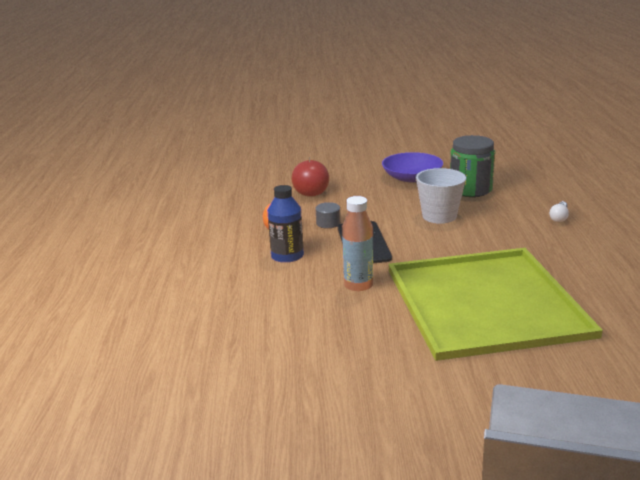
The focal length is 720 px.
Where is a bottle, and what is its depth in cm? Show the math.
Pixel: (357, 246)
Edges: (357, 196), (357, 290)
Span in pixels = 290 - 196 = 94 px
Real span ~ 15.0 cm
Depth = focal length * real span / span in pixels = 720 * 15.0 / 94 = 114.9 cm
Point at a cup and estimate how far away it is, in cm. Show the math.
Pixel: (440, 197)
Edges: (419, 195), (461, 195)
Span in pixels = 461 - 419 = 42 px
Real span ~ 7.6 cm
Depth = focal length * real span / span in pixels = 720 * 7.6 / 42 = 130.3 cm
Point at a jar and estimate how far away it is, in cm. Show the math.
Pixel: (474, 163)
Edges: (472, 135), (472, 196)
Span in pixels = 196 - 135 = 61 px
Real span ~ 12.2 cm
Depth = focal length * real span / span in pixels = 720 * 12.2 / 61 = 144.0 cm
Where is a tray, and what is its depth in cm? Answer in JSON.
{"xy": [489, 304], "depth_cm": 106.5}
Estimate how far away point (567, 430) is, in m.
0.806
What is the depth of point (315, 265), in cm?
120.3
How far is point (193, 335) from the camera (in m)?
1.030
